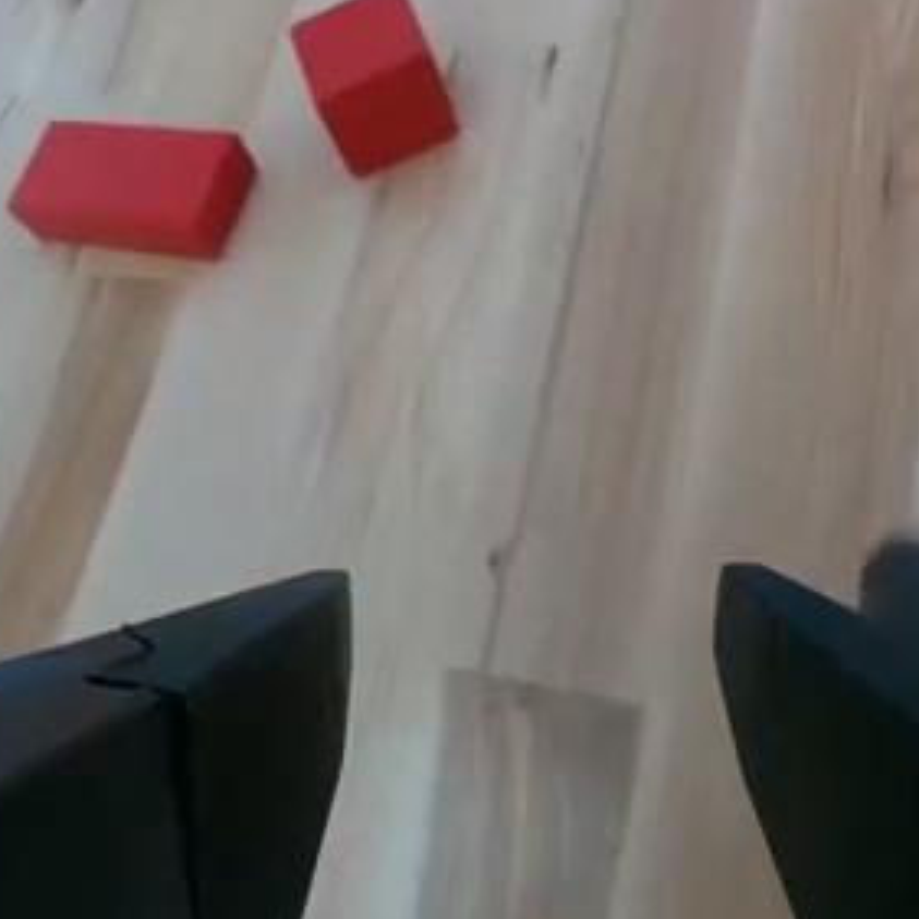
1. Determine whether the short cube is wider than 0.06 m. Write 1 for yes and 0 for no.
0
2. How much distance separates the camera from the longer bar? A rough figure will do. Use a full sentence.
The distance from the camera to the longer bar is 0.27 m.
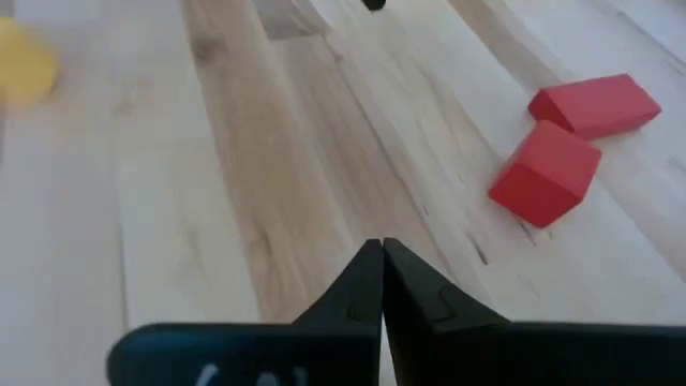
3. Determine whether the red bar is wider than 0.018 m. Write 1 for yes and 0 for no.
1
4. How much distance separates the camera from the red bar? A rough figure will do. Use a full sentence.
The distance from the camera to the red bar is 0.18 m.
